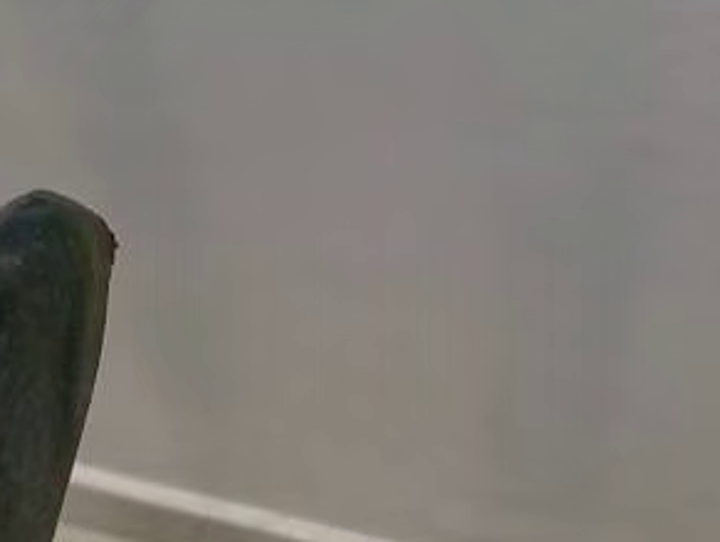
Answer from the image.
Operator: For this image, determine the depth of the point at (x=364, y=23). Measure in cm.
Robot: 52.3 cm from the camera.
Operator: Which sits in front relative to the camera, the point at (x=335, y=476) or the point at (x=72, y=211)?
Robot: Looks like the point at (x=72, y=211).
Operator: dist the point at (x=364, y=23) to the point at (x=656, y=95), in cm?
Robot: Looks like 15.4 cm.
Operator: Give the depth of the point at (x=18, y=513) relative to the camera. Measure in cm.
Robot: The camera is 7.9 cm from the point at (x=18, y=513).
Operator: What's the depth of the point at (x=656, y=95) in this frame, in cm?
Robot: The camera is 49.6 cm from the point at (x=656, y=95).
